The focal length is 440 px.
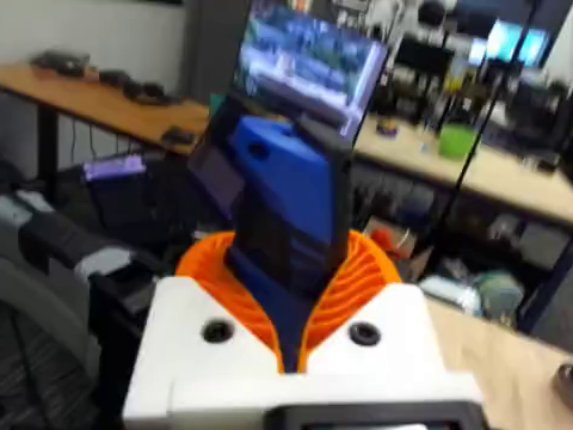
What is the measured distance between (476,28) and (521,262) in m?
3.748

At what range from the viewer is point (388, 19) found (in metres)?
4.938

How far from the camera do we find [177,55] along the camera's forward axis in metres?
3.252

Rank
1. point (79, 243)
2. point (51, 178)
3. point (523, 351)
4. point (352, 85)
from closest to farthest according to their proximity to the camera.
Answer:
point (79, 243), point (523, 351), point (352, 85), point (51, 178)

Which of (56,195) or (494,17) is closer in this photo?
(56,195)

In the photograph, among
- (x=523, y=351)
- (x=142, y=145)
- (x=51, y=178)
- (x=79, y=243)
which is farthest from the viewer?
(x=51, y=178)

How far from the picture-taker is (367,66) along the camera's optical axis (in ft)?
4.511

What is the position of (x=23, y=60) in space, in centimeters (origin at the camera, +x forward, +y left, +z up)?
(215.0, 132.3, 77.9)

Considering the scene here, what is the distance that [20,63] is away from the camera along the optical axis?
6.761ft

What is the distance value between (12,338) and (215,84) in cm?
223.2

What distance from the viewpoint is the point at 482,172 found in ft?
7.525

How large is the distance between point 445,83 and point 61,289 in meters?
5.180

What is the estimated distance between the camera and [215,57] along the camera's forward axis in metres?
3.211

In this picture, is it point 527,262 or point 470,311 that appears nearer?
point 470,311

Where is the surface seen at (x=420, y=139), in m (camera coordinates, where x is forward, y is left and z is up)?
(2.710, -0.827, 0.469)

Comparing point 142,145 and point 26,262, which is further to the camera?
point 142,145

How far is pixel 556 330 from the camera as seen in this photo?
2.524 m

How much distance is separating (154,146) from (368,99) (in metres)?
0.769

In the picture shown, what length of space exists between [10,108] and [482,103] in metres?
3.045

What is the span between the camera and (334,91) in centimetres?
146.6

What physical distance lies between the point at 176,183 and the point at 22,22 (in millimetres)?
1685

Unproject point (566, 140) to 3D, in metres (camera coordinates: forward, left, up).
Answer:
(5.465, -3.458, 0.926)

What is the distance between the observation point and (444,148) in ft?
8.052
